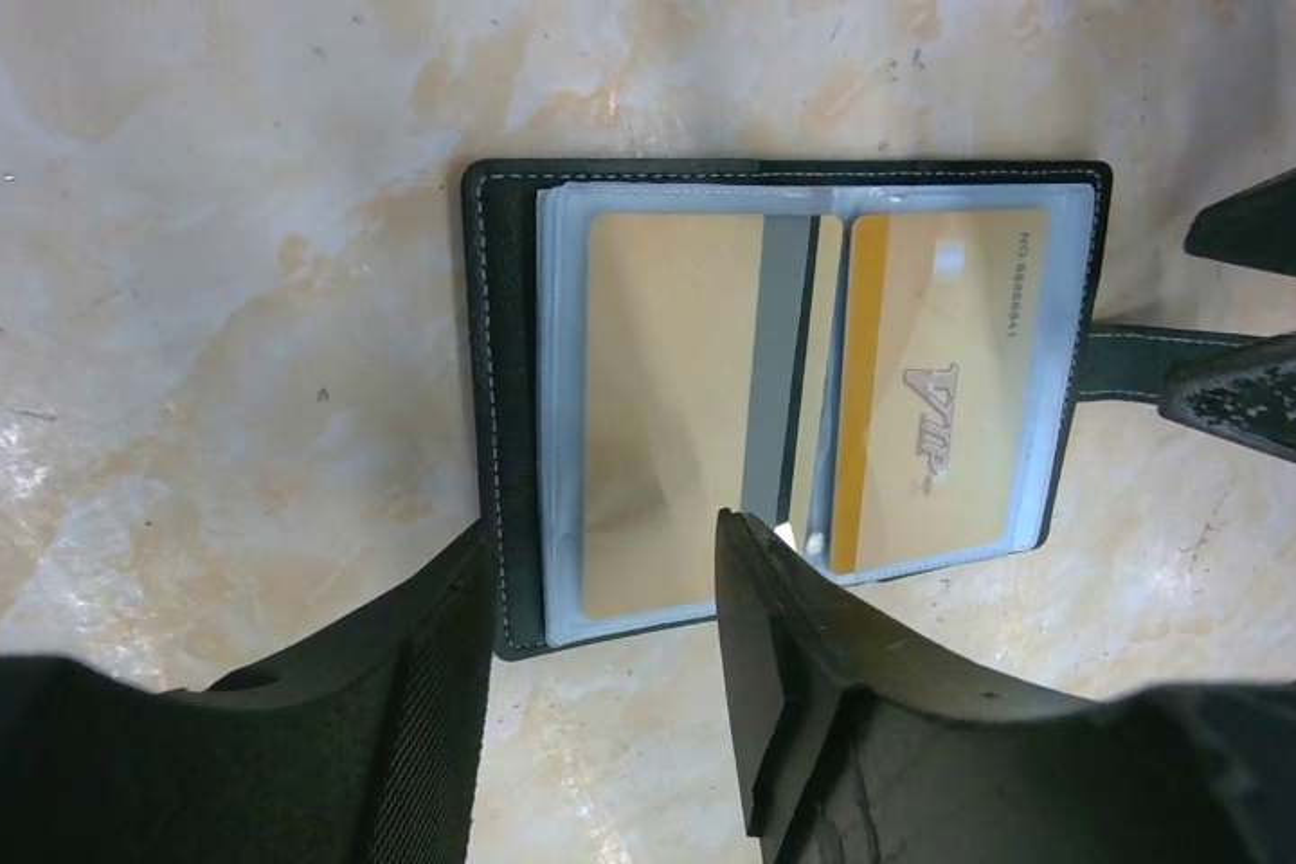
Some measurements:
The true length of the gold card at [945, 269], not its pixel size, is 9 cm.
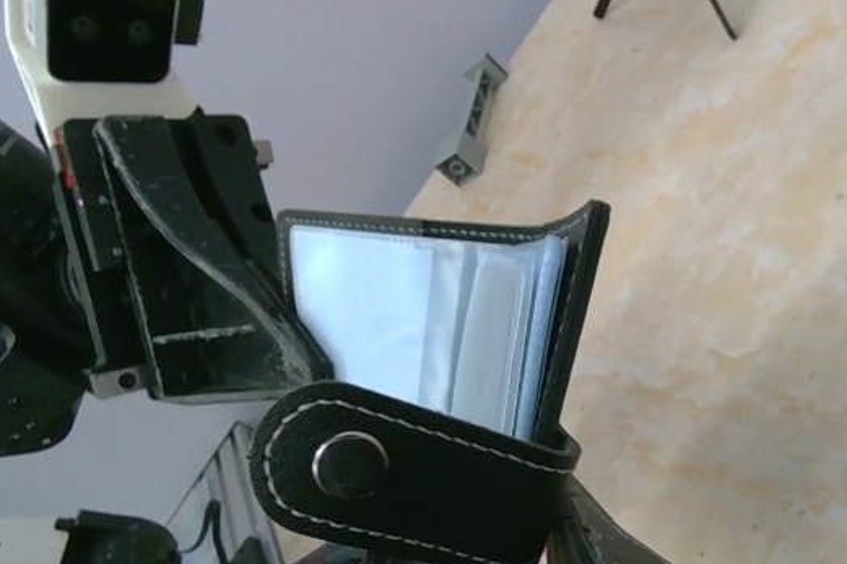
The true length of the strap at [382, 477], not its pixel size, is 5 cm.
